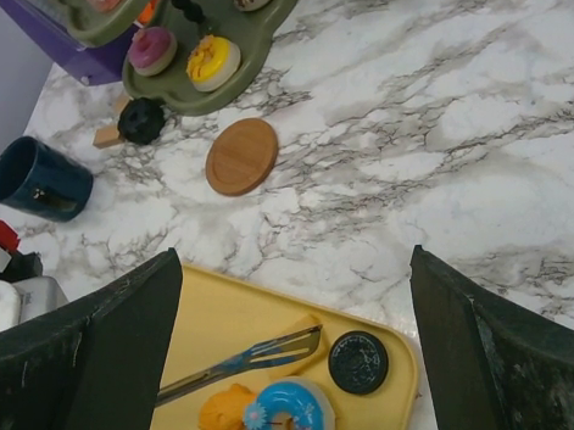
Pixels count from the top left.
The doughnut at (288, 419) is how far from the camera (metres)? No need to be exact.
0.35 m

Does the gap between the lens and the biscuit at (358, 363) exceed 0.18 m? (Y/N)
Y

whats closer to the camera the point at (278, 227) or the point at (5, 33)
the point at (278, 227)

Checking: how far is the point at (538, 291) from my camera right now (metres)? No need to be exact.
0.32 m

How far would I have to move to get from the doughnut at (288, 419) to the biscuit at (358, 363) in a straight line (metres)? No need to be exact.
0.07 m

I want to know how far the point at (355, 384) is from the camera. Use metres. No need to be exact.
0.35 m

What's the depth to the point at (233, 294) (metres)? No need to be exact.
0.45 m

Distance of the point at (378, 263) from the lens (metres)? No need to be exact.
0.39 m

